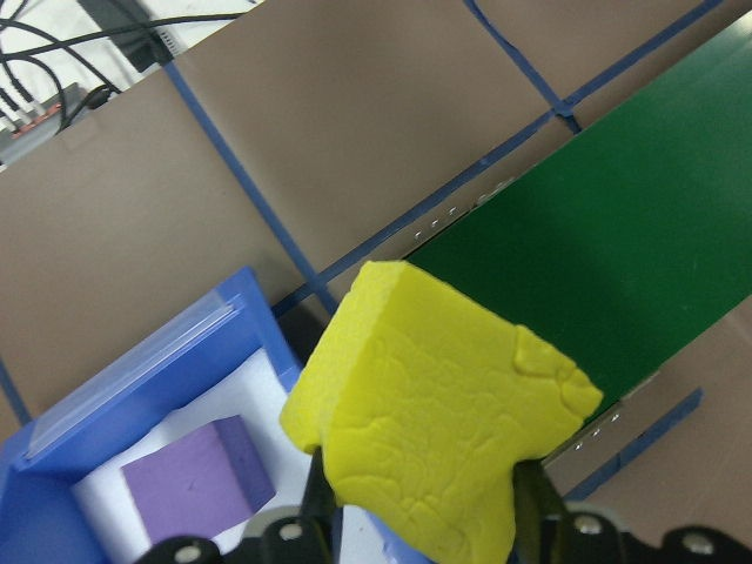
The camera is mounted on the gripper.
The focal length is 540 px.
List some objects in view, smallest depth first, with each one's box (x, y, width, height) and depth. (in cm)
1. purple foam block: [122, 416, 153, 127], 30.8 cm
2. blue plastic bin: [0, 268, 300, 296], 33.0 cm
3. green board: [409, 16, 343, 393], 34.6 cm

